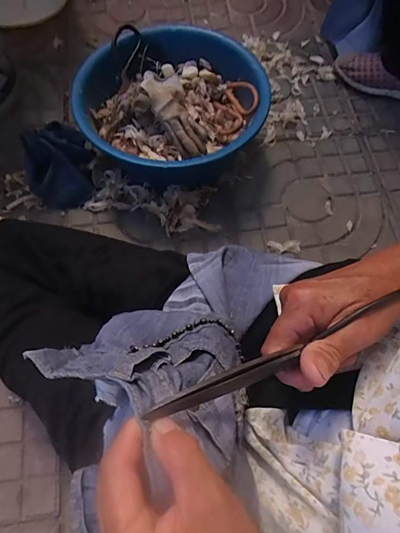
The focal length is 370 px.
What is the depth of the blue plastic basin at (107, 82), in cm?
67.8
